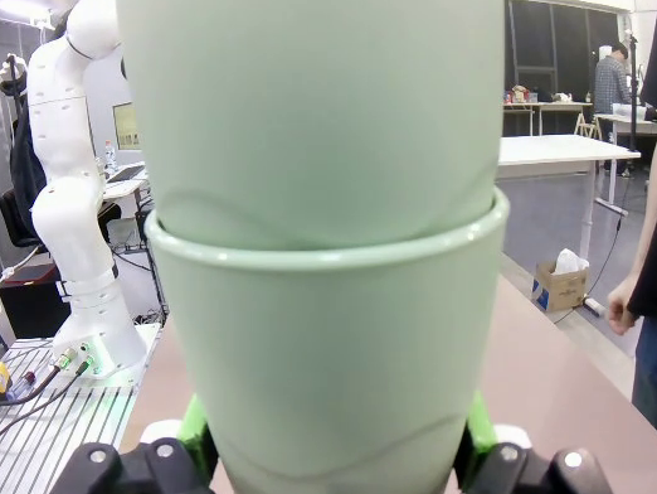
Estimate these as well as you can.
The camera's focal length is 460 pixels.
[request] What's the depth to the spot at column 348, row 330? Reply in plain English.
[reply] Somewhere near 7.1 cm.
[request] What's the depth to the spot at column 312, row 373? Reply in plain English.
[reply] Somewhere near 7.4 cm.
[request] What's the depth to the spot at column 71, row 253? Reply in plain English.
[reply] Somewhere near 71.8 cm.
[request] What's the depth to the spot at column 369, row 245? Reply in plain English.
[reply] Somewhere near 6.8 cm.
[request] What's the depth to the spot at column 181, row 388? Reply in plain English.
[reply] Somewhere near 56.6 cm.
